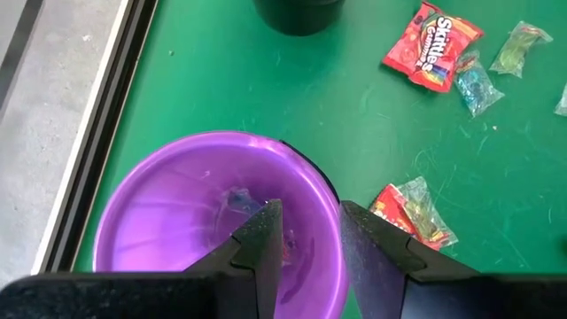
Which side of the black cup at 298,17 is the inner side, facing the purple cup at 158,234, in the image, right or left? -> Left.
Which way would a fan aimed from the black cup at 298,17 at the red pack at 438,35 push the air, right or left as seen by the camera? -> Right.
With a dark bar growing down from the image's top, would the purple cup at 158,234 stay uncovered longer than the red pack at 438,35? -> Yes.
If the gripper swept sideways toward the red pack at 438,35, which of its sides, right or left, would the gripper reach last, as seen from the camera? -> Right.
